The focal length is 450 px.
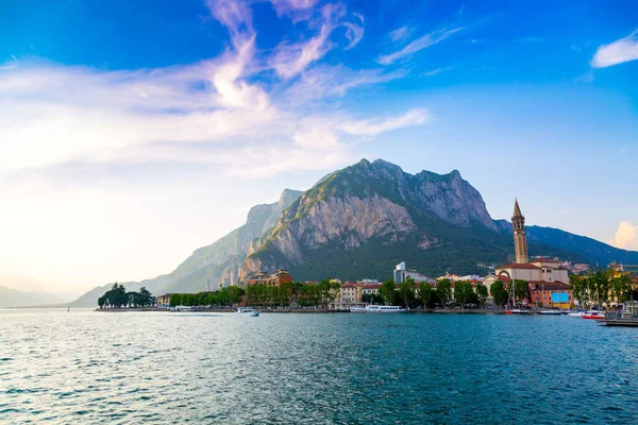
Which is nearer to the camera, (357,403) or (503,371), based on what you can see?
(357,403)

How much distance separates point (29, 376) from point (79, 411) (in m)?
18.2

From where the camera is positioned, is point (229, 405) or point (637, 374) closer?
point (229, 405)

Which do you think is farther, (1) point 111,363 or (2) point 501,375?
(1) point 111,363

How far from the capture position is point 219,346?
66938mm

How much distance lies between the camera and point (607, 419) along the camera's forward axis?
28375 mm

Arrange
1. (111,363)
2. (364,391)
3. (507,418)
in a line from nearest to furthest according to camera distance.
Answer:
(507,418)
(364,391)
(111,363)

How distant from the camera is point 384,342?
6962cm

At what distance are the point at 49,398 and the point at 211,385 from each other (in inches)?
479

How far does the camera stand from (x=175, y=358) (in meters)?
54.8

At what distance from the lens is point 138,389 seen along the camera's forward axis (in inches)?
1465

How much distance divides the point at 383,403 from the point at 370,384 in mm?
6302

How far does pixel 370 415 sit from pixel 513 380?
17.8 meters

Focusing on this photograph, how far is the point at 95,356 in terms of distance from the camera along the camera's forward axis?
189ft

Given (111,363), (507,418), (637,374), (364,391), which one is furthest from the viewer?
(111,363)

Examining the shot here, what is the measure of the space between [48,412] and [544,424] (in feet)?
106

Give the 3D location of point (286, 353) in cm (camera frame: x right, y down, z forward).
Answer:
(-421, 1831, 5816)

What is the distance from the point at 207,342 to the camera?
73125 mm

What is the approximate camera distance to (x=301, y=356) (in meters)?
55.1

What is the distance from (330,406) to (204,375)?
1672 centimetres

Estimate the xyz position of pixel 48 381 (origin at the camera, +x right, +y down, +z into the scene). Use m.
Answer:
(-24.76, 15.51, 40.94)

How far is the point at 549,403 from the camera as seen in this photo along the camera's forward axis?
3244 centimetres

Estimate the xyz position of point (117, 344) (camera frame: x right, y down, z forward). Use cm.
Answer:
(-3214, 2111, 7138)
